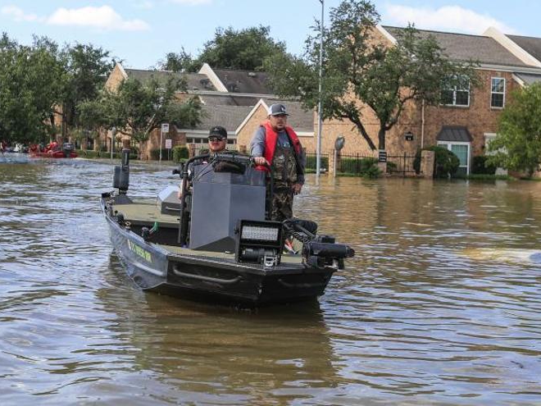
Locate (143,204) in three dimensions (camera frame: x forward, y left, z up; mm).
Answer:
(16269, 2047, -26)

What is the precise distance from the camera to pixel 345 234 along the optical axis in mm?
19274

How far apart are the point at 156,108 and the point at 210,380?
242 ft

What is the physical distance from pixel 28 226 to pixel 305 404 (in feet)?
42.1

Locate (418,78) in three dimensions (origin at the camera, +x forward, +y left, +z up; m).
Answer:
(52.79, -7.79, 6.56)

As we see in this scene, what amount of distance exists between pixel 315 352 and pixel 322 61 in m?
47.1

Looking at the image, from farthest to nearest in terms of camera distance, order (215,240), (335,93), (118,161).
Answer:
(118,161) → (335,93) → (215,240)

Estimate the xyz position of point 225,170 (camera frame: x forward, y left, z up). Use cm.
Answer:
(1097, 48, 36)

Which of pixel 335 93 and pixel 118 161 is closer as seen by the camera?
pixel 335 93

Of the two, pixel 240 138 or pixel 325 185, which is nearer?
pixel 325 185

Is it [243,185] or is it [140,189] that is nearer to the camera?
[243,185]

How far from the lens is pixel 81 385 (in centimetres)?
736

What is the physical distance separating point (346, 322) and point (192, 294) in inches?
63.9

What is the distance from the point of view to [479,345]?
9.04 metres

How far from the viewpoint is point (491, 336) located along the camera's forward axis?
9448 mm

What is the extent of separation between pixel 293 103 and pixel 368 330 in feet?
231

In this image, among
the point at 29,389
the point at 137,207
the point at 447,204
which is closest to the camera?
the point at 29,389

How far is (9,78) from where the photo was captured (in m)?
61.6

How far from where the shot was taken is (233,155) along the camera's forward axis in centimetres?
1098

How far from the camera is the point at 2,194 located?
91.5 feet

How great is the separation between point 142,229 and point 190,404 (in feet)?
18.3

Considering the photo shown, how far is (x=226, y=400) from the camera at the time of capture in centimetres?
703

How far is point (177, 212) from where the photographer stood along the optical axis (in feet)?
47.2
